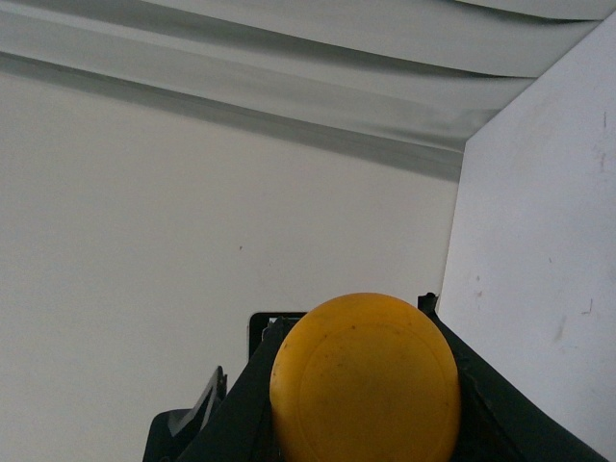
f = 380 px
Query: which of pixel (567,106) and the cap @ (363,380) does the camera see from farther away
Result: pixel (567,106)
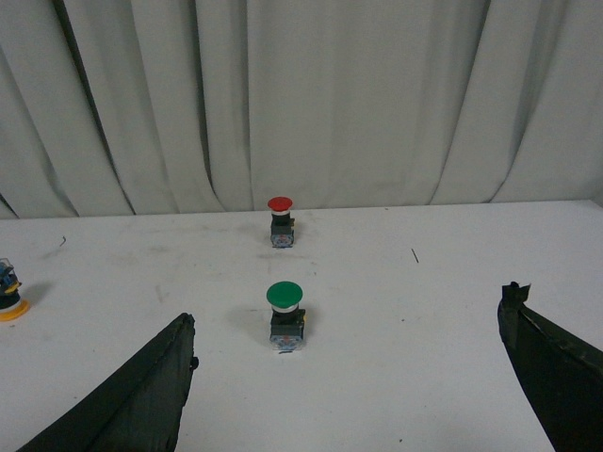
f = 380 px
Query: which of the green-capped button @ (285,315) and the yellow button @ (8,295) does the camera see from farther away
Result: yellow button
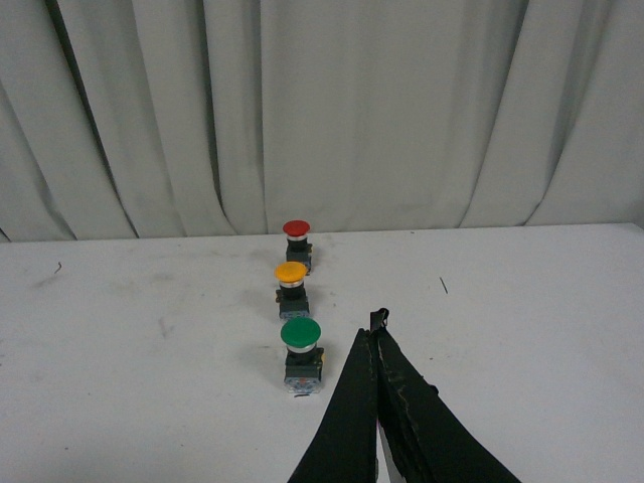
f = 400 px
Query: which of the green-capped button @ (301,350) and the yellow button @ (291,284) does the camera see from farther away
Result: yellow button
